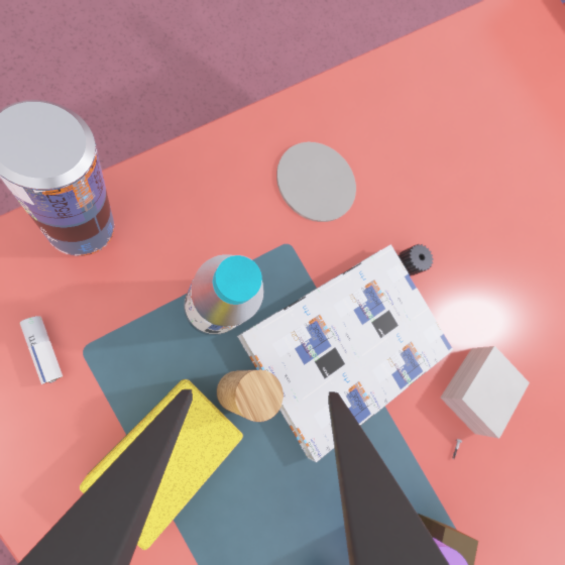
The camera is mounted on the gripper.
From the look of it, the bottle at (x=223, y=294) is 24.0cm from the camera.
Of the can at (x=55, y=175) and the battery at (x=40, y=349), the one farther from the camera is the battery.
Seen from the camera, the book at (x=347, y=346) lies at a depth of 36.2cm.
The z-distance from the camera to the cylinder at (x=251, y=393) is 26.5cm.
The estimated depth of the gear at (x=416, y=259) from the camera is 40.5cm.
The distance between the camera and the coaster at (x=316, y=182) comes out to 41.0cm.
The actual distance between the can at (x=55, y=175) and the coaster at (x=316, y=182) is close to 26.2cm.
